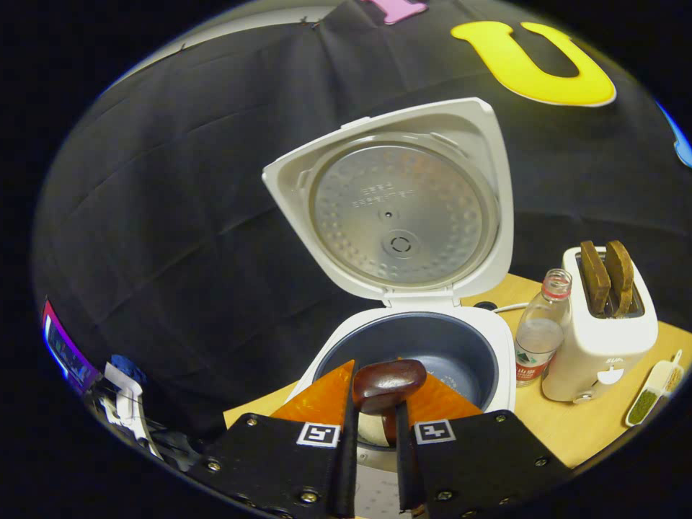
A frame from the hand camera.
Point x=307, y=406 lies at roughly 7.7 cm from the camera.
Point x=334, y=305 lies at roughly 81.2 cm from the camera.
Point x=284, y=335 lies at roughly 76.4 cm from the camera.
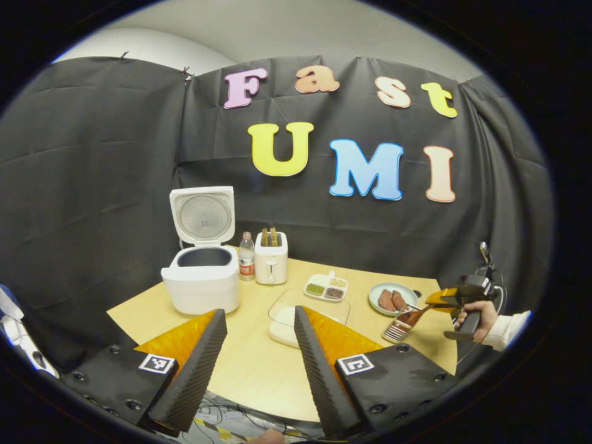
Point x=176, y=354 lies at roughly 6.3 cm from the camera.
Point x=375, y=113 lies at roughly 81.2 cm from the camera.
Point x=169, y=308 lies at roughly 57.3 cm from the camera.
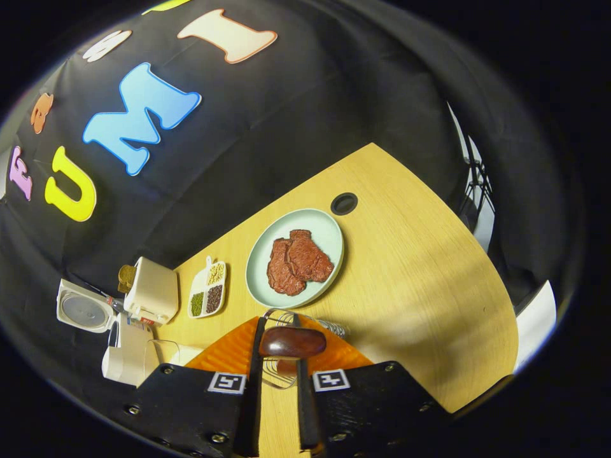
Point x=242, y=199 lies at roughly 61.0 cm from the camera.
Point x=149, y=109 lies at roughly 34.7 cm from the camera.
Point x=146, y=253 lies at roughly 66.7 cm from the camera.
